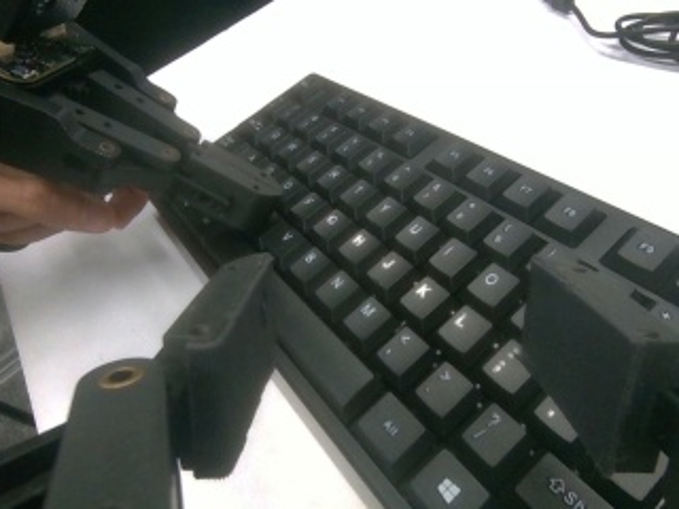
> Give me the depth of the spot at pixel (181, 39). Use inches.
approximately 19.6 in
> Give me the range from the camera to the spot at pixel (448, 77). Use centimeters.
approximately 28.0 cm
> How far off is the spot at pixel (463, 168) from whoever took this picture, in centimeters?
approximately 19.6 cm
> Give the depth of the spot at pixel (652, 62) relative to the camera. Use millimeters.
approximately 234 mm
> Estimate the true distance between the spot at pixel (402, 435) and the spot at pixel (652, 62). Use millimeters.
approximately 235 mm
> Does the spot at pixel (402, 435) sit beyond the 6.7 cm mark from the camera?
yes
